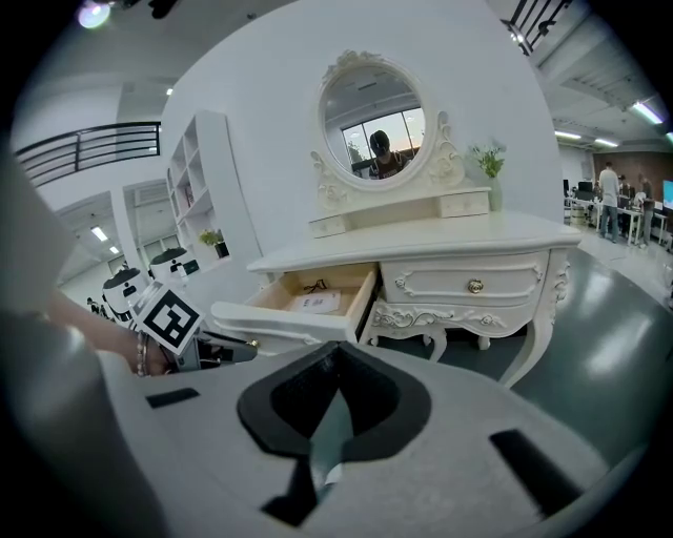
[request] Which sits in front relative to the camera, the surface at (244, 317) or the surface at (199, 282)?
[reply] The surface at (244, 317).
[request] I need to know: is the surface at (241, 198) over 0.5 metres from the camera?
[reply] yes
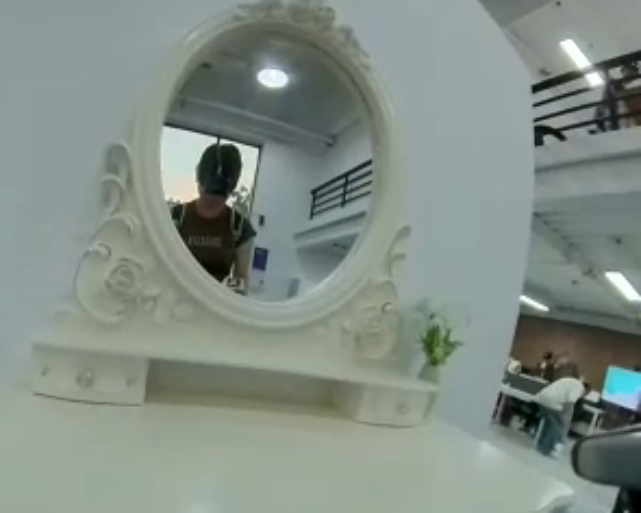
[request] Which sits in front relative to the camera, the surface at (79, 196) or the surface at (214, 461)?
[reply] The surface at (214, 461).
[request] I need to know: is the surface at (235, 309) over 1 metre from the camera?
[reply] no
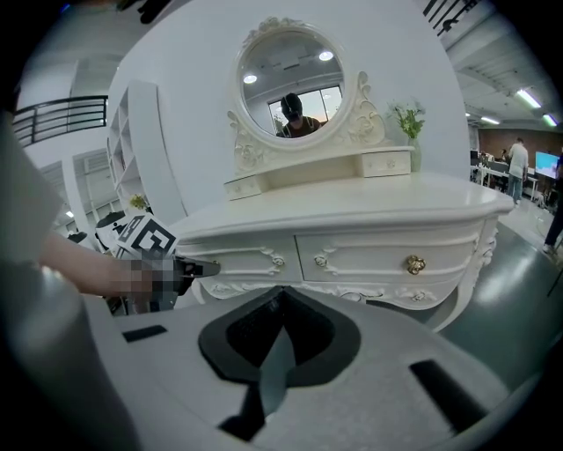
[request] Which sits in front relative to the camera, the surface at (378, 166) or the surface at (271, 258)?
[reply] The surface at (271, 258).
[request] I need to know: is the surface at (387, 255) over 0.3 metres from the camera?
[reply] no
